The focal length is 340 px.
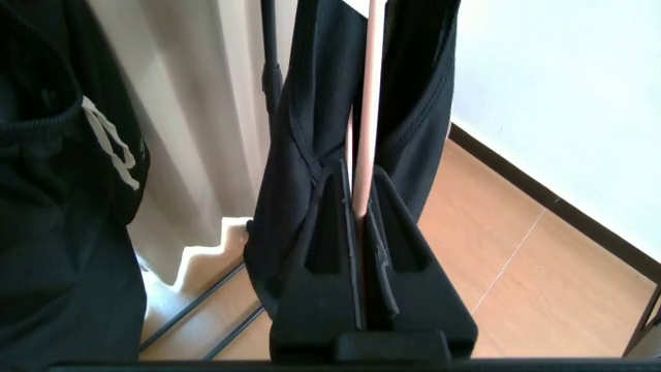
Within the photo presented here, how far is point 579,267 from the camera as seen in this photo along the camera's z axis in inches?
49.52

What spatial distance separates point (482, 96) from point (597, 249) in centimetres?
75.0

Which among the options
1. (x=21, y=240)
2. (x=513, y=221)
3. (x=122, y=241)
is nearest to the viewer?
(x=21, y=240)

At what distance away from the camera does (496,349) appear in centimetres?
108.1

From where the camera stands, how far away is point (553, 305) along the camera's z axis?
117.0cm

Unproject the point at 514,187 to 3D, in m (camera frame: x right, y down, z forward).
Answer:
(0.815, 0.007, 1.451)

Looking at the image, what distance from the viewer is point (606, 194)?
119.3 centimetres

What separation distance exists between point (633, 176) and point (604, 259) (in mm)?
371

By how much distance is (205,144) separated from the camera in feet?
2.827

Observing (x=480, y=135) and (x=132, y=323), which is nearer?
(x=132, y=323)

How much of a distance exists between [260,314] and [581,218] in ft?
4.159

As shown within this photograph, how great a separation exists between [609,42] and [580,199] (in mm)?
594

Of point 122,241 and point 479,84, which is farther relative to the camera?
point 479,84

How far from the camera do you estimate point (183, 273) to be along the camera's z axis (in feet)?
3.771

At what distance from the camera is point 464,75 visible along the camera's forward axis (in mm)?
1314

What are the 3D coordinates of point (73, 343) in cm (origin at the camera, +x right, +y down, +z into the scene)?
(-29.7, 18.5, 38.8)

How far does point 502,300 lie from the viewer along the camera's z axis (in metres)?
1.176

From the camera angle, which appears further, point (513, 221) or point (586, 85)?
point (513, 221)

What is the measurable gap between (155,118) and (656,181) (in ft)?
4.763

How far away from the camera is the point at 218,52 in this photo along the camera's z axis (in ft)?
2.179

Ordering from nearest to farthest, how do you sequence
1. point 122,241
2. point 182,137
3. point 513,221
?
point 122,241 < point 182,137 < point 513,221

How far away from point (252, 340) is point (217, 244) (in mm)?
358

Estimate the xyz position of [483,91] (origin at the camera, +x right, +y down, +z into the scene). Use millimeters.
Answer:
(606, -367, 1295)
